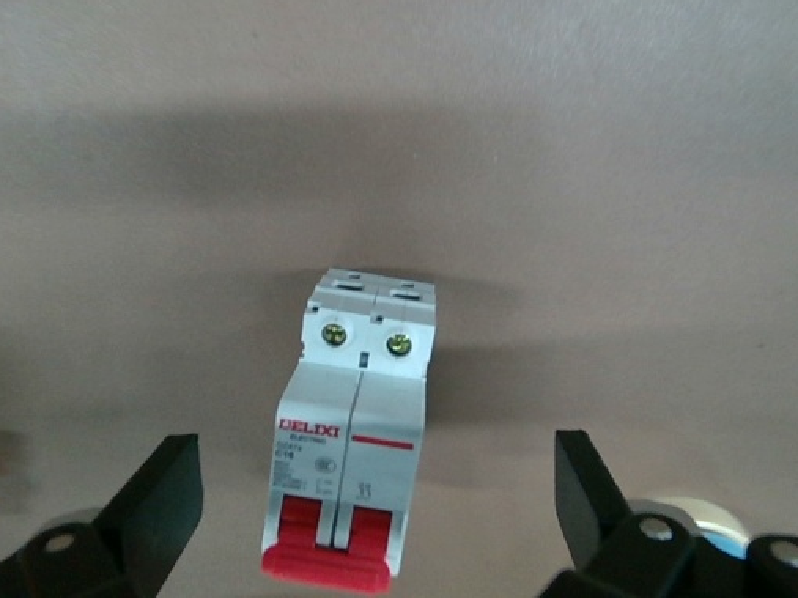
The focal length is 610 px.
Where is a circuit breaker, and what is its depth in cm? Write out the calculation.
Location: (348, 431)
Opposite edges: (278, 419), (421, 441)
Size in pixels = √((421 − 278)² + (441 − 419)²) = 145 px
Actual size ≈ 3.5 cm
Depth = focal length × actual size / size in pixels = 610 × 3.5 / 145 = 14.7 cm
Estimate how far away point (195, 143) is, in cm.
19.7
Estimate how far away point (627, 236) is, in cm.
19.9
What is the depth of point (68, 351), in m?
0.215
